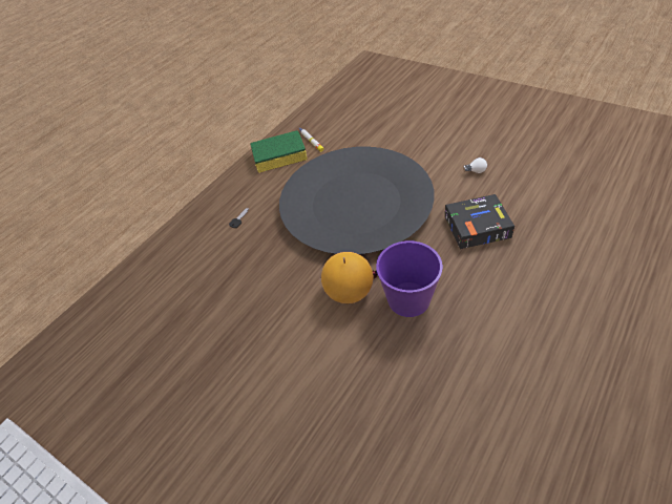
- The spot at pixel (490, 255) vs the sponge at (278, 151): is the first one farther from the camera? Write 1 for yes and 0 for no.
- 0
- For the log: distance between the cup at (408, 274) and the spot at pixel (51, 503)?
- 50.6 cm
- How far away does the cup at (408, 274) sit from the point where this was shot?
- 66.4 cm
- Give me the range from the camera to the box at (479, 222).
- 70.0 cm
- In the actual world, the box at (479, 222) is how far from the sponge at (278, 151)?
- 38.7 cm
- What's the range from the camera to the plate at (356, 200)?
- 79.6 cm
